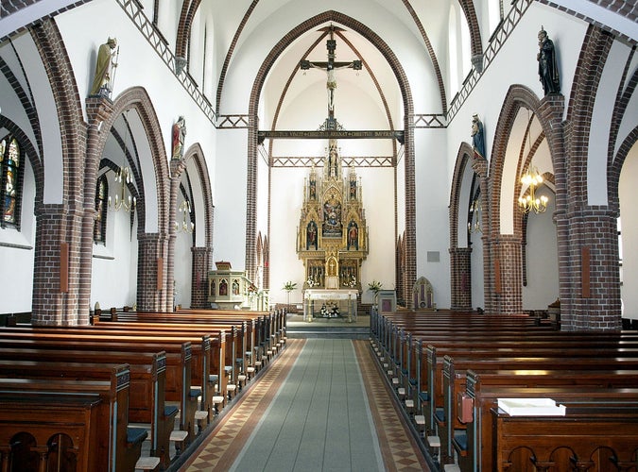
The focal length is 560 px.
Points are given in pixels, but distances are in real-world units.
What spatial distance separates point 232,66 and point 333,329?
10753 millimetres

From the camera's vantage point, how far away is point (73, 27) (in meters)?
9.96

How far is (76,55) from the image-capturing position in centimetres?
1009

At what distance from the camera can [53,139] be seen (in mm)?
10039

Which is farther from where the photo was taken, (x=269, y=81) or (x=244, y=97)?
(x=269, y=81)

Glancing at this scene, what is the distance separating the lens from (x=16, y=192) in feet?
48.8

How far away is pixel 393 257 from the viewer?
90.0 ft

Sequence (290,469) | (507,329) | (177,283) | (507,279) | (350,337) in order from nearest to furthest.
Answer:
(290,469), (507,329), (507,279), (350,337), (177,283)

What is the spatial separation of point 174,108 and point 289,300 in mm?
13562

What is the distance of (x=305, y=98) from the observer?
92.5 feet

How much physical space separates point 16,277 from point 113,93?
612 cm

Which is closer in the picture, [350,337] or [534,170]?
[534,170]

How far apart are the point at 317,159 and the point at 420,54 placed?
844cm

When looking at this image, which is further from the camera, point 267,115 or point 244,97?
point 267,115

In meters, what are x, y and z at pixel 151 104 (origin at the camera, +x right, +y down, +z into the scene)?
(-4.16, -3.28, 13.95)

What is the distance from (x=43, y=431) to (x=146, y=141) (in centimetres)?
1219

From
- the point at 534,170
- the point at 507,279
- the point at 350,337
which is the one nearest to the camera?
the point at 534,170

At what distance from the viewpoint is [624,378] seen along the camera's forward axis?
14.8ft

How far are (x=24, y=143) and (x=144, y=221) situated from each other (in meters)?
4.00

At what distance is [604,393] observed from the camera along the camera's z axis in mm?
3516

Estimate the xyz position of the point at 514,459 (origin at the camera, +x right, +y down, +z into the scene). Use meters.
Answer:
(1.28, 1.46, 3.66)

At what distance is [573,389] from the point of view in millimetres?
3727

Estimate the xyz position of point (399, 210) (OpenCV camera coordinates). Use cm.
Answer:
(372, -120, 2598)
